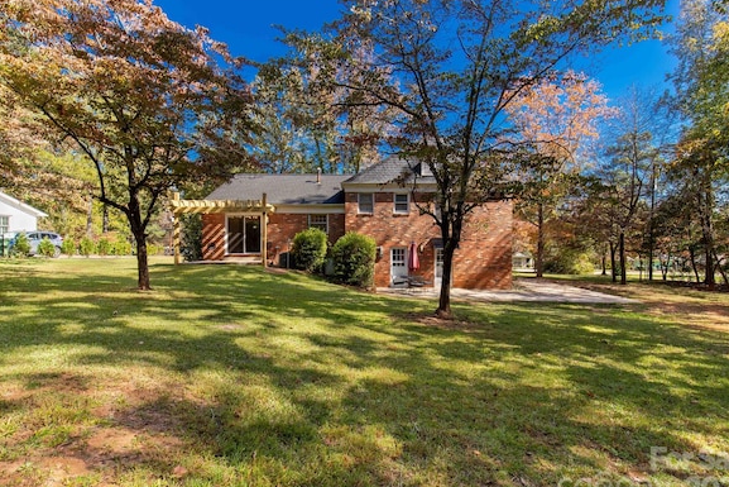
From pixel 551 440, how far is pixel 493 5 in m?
7.76

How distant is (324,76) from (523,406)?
6.72m

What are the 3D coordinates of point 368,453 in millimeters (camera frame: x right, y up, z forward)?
(32, -1588, 2640)

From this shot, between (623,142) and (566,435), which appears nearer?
(566,435)

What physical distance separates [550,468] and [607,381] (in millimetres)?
2655

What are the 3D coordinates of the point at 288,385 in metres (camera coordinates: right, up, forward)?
(-0.81, -1.53, 3.81)

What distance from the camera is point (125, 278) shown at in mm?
11105

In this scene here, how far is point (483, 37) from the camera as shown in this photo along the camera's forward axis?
285 inches

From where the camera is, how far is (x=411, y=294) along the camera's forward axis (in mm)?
14088

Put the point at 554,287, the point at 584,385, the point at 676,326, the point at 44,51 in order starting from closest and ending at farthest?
1. the point at 584,385
2. the point at 44,51
3. the point at 676,326
4. the point at 554,287

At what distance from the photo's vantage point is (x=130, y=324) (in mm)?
5618

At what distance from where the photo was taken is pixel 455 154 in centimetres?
759

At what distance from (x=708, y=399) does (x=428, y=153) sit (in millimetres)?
5367

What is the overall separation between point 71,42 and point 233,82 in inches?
115

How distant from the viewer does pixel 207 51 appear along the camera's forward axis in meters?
7.67

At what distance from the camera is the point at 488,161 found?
769 cm

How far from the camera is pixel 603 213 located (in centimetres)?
1967

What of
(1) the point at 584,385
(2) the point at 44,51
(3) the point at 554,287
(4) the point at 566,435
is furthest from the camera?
(3) the point at 554,287

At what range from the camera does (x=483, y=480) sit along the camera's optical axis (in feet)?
7.88

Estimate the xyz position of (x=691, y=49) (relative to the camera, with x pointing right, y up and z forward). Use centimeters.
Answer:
(1569, 925, 1658)

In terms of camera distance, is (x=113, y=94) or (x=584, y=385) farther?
(x=113, y=94)

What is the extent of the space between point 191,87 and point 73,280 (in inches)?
266

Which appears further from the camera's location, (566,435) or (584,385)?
(584,385)
